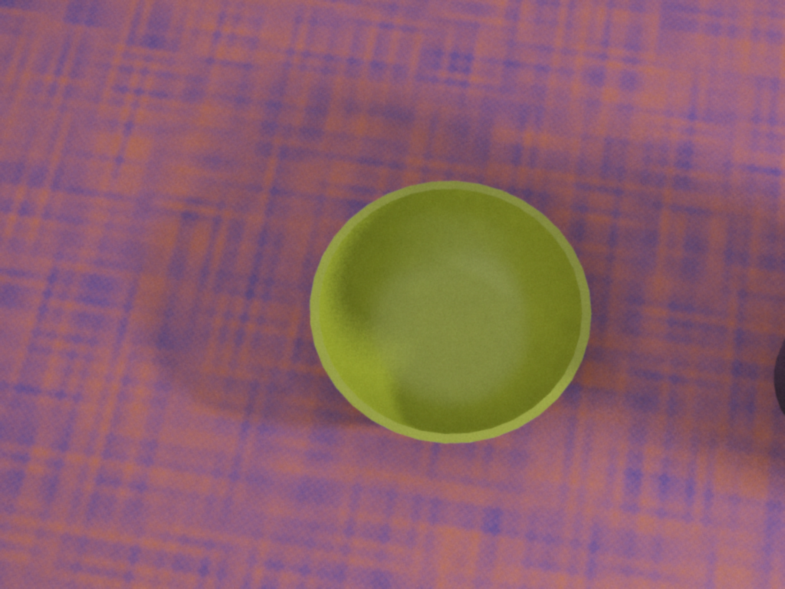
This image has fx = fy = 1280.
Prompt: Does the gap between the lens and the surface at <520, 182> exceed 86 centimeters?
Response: No

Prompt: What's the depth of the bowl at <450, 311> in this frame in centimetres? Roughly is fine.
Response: ~45 centimeters

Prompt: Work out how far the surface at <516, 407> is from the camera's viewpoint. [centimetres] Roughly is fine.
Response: ~43 centimeters

